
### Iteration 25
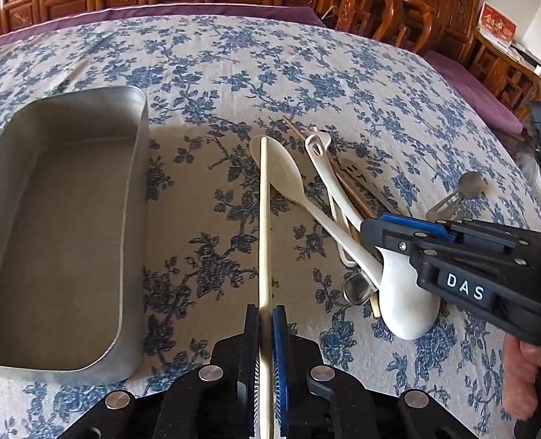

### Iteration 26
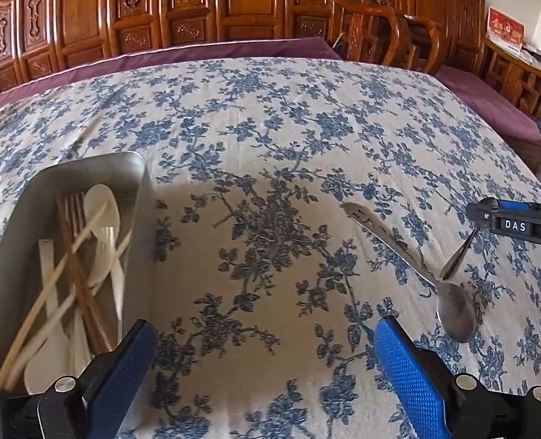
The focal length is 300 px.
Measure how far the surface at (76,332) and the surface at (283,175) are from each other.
about 9.1 inches
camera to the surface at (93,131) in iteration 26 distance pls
about 14.0 inches
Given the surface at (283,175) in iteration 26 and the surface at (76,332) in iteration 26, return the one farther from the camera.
the surface at (283,175) in iteration 26
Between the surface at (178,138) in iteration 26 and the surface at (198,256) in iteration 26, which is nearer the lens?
the surface at (198,256) in iteration 26
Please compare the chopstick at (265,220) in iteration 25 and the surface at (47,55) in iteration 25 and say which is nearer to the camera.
the chopstick at (265,220) in iteration 25
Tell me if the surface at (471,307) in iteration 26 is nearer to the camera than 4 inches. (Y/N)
N
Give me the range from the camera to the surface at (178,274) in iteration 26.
about 8.5 inches
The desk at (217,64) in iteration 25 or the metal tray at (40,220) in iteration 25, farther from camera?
the desk
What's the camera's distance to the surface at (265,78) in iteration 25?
about 13.6 inches
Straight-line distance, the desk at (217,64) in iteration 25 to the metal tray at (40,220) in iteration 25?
about 11.2 inches
